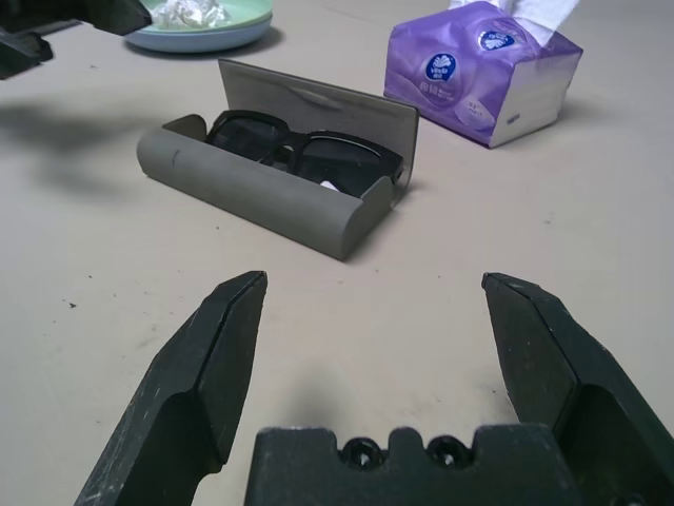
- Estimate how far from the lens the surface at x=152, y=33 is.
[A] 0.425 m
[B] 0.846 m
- [A] 0.425 m
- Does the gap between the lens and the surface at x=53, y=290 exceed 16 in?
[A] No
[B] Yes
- [A] No
